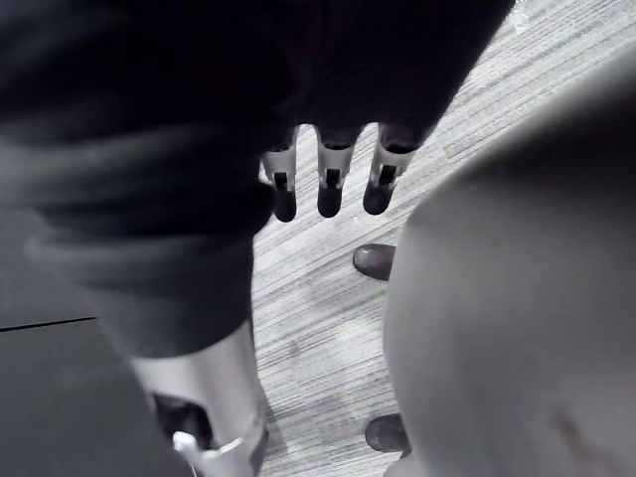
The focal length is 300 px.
Which one's nearer, the spot at pixel (x=24, y=350) or the spot at pixel (x=565, y=424)? Answer: The spot at pixel (x=565, y=424)
Looking at this photo, what's the depth of the spot at pixel (x=606, y=36)? Answer: About 0.430 meters
Give the depth of the spot at pixel (x=238, y=388) relative to the camera. Answer: About 0.075 meters
Identify whichever of the spot at pixel (x=37, y=359) and the spot at pixel (x=470, y=140) lies farther from the camera. Answer: The spot at pixel (x=470, y=140)
What's the range from the camera to the spot at pixel (x=277, y=347)? Answer: About 0.648 meters
